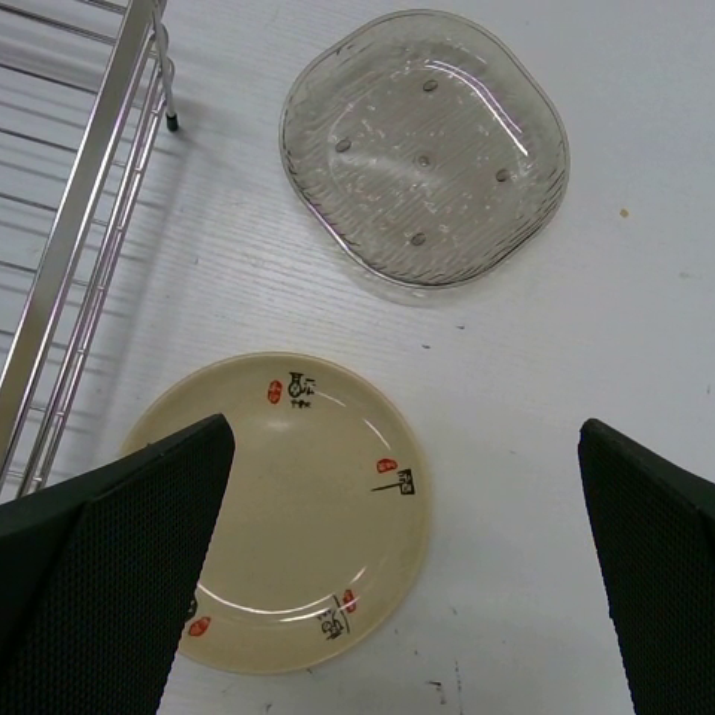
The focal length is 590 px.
> do the fingertips undershoot the rack near x=33, y=90 when the gripper goes 30 centimetres forward? Reply YES or NO.
NO.
> Is the cream-tan plate near x=318, y=544 past the 30 centimetres mark from the gripper's fingertips when measured in a straight line? Reply YES or NO.
NO.
> Judging by the photo, are the gripper fingertips left of the rack near x=33, y=90 or right of it?
right
> Does the cream-tan plate near x=318, y=544 need to move down or up in the image so that it reaches the rack near x=33, y=90?
up
